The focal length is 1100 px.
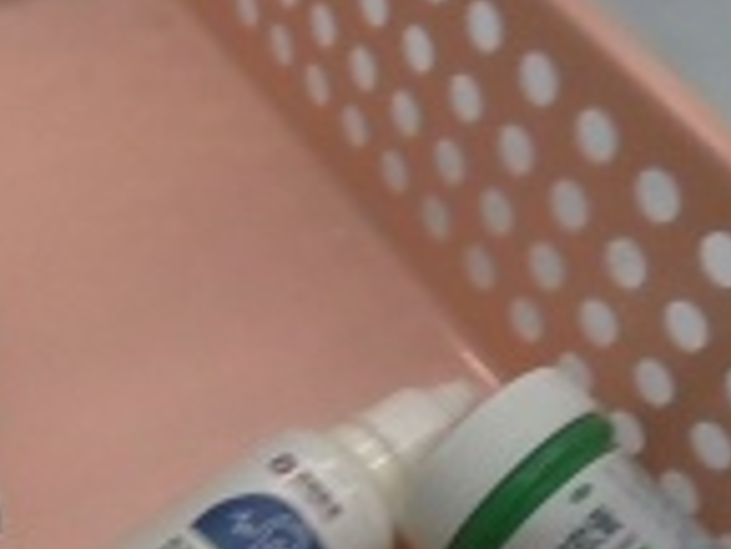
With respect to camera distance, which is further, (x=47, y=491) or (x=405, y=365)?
(x=405, y=365)

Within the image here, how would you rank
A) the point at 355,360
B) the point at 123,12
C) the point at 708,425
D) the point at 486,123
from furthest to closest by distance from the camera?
the point at 123,12, the point at 355,360, the point at 486,123, the point at 708,425

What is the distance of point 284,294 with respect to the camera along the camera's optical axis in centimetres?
23.7

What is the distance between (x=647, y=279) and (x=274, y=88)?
120mm

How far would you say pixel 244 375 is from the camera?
223mm

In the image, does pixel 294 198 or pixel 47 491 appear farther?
pixel 294 198

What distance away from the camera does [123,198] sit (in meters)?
0.251

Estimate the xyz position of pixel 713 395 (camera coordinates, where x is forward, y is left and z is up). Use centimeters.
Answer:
(17.5, -5.7, -2.0)

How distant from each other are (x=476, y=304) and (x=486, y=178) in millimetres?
29

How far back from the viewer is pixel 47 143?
0.260m

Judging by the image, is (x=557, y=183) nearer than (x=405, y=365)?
Yes

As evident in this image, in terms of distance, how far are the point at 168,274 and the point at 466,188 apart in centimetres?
6.8

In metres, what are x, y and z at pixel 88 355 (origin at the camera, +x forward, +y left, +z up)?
(0.224, 0.055, -0.016)

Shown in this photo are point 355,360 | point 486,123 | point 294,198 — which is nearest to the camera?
point 486,123

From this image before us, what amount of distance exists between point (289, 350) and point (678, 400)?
8.3cm

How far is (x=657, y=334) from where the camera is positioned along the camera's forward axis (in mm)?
181

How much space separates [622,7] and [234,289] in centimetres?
14.9

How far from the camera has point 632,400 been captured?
19.3 cm

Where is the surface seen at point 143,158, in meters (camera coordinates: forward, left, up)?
(0.260, 0.050, 0.026)

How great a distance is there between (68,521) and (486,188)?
9.8cm

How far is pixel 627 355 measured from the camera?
190 mm

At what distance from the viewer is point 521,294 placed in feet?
0.694

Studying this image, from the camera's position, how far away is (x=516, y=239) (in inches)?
8.12
